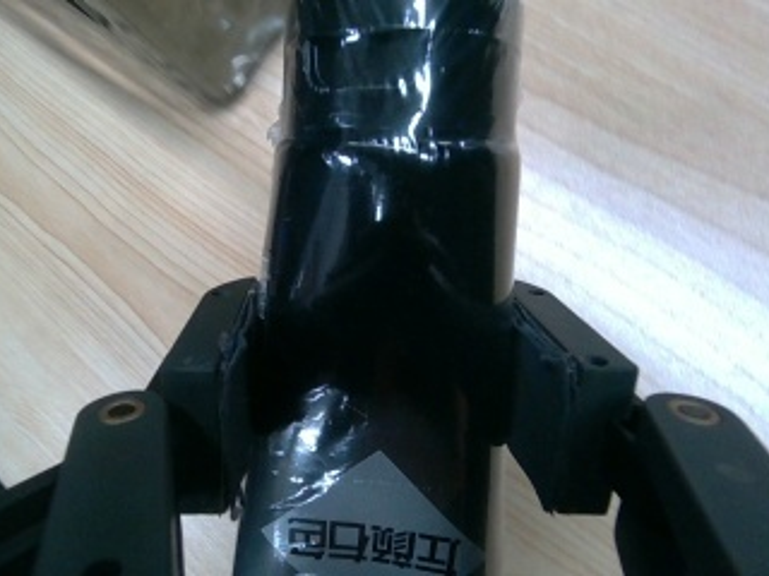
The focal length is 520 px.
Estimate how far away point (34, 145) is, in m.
0.226
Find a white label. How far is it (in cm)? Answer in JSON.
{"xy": [368, 531], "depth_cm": 7.4}
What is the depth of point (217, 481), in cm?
7.3
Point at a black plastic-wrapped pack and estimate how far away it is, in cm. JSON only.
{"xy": [380, 390], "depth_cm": 7.6}
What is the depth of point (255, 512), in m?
0.078
